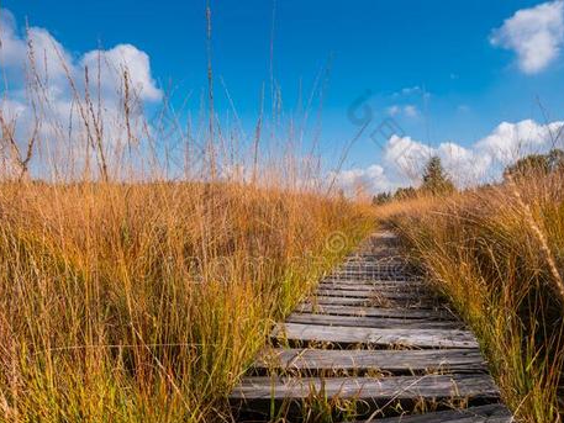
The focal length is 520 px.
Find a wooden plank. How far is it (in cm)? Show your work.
Location: (362, 389)
Edges: (231, 391), (497, 389)
Apparent size = √((497 − 231)² + (391 − 389)²) = 266 px
True size ≈ 98.0 cm
Depth = focal length × true size / apparent size = 520 × 98.0 / 266 = 191.6 cm
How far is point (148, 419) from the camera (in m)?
1.567
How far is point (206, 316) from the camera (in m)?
2.052
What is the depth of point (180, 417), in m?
1.657
